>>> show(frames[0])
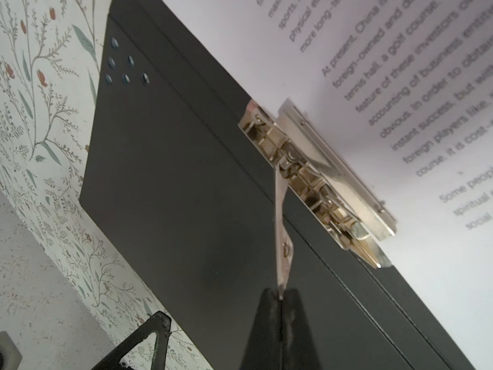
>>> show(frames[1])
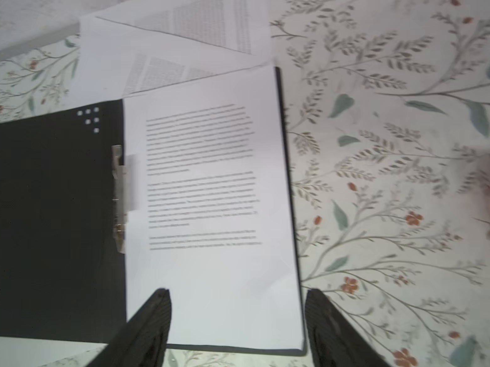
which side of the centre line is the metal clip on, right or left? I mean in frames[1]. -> left
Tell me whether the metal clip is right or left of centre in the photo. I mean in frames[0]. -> right
